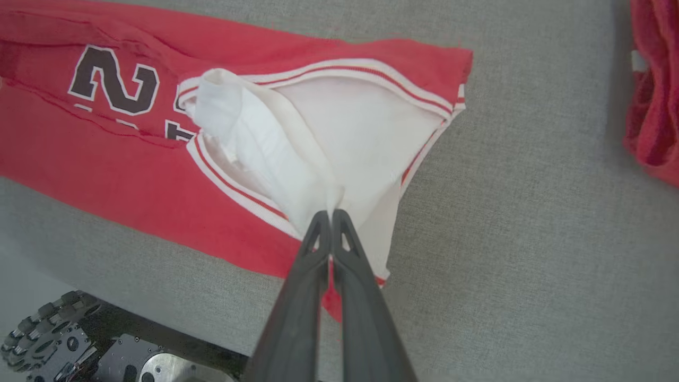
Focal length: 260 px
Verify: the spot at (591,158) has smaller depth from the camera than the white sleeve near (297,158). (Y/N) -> N
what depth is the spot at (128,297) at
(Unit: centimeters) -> Approx. 21.1 cm
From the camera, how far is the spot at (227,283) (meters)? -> Approx. 0.197 m
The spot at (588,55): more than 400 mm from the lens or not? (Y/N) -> N
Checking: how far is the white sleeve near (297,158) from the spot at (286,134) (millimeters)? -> Approx. 17 mm
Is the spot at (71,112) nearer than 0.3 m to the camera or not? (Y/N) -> Y
